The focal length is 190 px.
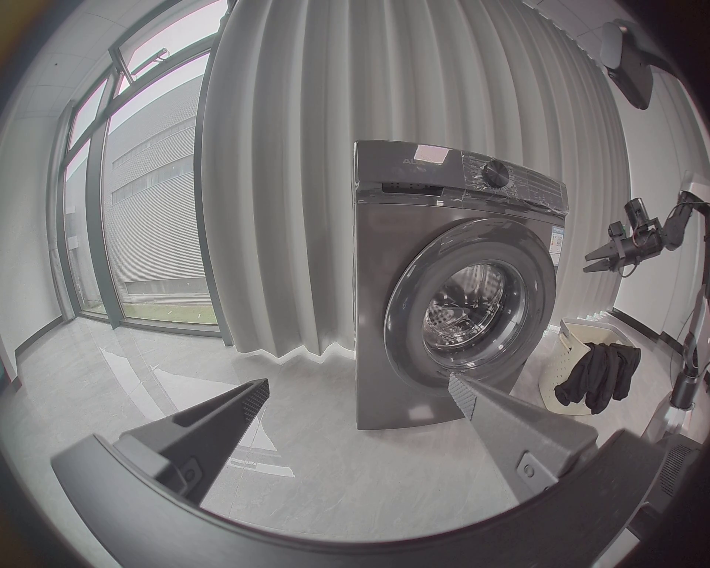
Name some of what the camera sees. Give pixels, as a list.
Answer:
- machine (457, 296)
- basket (574, 347)
- clothes (599, 374)
- tall window (139, 184)

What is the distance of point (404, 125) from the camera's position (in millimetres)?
650

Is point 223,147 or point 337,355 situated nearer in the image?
point 223,147

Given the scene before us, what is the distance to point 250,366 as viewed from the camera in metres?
0.90

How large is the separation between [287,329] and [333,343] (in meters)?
0.27

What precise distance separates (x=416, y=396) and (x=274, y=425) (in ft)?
1.74

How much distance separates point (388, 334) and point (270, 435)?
601 mm

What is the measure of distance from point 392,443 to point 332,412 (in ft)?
0.85

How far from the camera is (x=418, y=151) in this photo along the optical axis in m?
0.31

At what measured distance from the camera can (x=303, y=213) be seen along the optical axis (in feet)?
2.39

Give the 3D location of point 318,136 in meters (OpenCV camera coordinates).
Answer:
(-0.149, -0.606, 0.663)

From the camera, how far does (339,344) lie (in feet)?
3.38

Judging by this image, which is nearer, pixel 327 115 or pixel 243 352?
pixel 327 115

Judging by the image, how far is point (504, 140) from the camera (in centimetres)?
65.5

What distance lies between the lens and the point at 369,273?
0.39 meters

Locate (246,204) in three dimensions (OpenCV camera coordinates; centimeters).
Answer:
(-45.4, -33.6, 70.8)

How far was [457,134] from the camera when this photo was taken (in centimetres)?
66.6

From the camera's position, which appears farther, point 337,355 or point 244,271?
point 337,355
